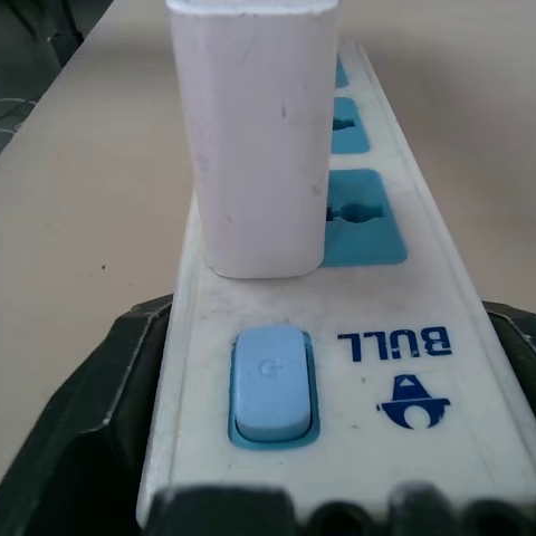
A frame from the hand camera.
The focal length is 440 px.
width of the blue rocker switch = 11 mm
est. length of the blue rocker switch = 18 mm
